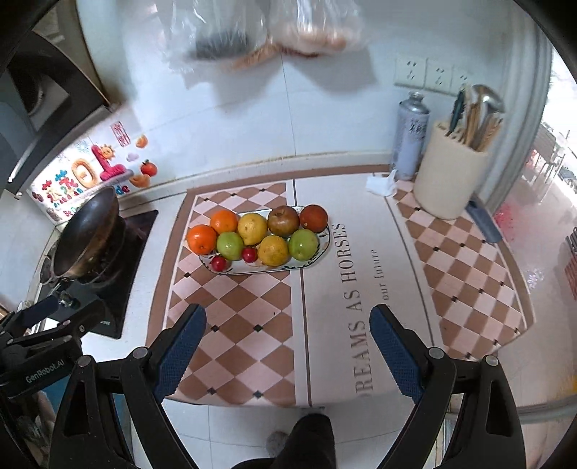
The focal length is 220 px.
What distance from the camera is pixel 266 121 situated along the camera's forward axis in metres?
0.490

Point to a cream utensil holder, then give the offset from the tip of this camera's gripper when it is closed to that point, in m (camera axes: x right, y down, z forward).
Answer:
[450, 173], offset (0.344, -0.188, 0.228)

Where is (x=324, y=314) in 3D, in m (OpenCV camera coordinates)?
(0.066, 0.121, 0.373)

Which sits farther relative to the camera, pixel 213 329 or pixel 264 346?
pixel 213 329

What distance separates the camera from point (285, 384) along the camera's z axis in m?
0.311

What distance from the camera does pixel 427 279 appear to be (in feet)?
1.232

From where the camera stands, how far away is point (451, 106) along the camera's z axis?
402 millimetres

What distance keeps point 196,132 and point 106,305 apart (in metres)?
0.516

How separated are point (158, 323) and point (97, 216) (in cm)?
42.4

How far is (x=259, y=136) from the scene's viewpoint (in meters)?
0.526

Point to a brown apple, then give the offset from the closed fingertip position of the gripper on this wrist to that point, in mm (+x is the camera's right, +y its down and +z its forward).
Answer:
[284, 221], offset (-5, -82, 297)

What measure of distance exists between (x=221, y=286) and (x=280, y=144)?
387 millimetres

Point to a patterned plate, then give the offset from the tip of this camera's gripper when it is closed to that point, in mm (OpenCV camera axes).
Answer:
[326, 240], offset (77, -45, 302)

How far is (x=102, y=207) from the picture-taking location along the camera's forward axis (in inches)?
19.69

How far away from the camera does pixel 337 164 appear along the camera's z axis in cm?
59.5

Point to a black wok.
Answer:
(86, 231)

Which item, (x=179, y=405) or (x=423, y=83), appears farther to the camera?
(x=179, y=405)

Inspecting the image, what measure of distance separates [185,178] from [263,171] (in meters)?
0.242

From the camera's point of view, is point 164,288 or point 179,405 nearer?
point 164,288

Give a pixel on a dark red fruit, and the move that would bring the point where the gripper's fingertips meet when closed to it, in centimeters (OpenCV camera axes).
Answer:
(313, 218), offset (5.0, -8.7, 28.7)

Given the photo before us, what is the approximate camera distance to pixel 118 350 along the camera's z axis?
1.180 ft

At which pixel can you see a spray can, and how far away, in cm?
(411, 135), 42.7 cm

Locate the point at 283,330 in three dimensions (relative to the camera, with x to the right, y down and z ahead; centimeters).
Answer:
(-0.5, 14.7, 36.6)
